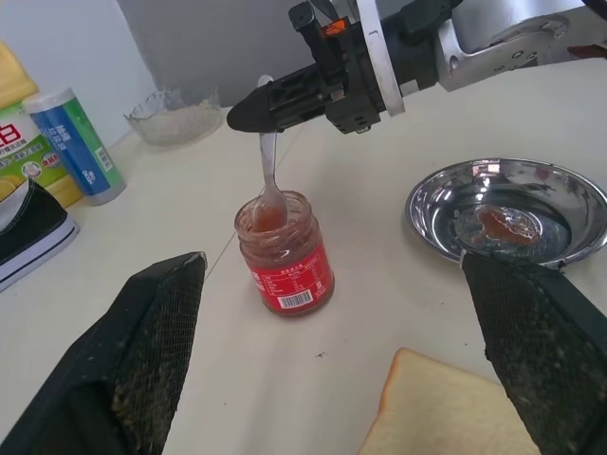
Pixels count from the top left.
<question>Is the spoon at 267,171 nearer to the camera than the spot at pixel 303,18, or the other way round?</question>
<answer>The spot at pixel 303,18</answer>
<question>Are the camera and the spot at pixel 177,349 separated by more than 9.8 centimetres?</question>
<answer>No</answer>
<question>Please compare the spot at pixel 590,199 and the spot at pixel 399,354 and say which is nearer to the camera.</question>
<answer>The spot at pixel 399,354</answer>
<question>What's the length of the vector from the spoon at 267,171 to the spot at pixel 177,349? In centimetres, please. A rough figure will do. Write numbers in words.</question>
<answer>Twenty centimetres</answer>
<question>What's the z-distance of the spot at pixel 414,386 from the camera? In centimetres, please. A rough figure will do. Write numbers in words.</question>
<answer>Twenty centimetres</answer>
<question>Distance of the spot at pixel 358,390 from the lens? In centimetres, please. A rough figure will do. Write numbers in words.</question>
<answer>Twenty-two centimetres</answer>
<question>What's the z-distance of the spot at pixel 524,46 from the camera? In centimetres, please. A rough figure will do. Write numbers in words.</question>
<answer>Twenty centimetres</answer>
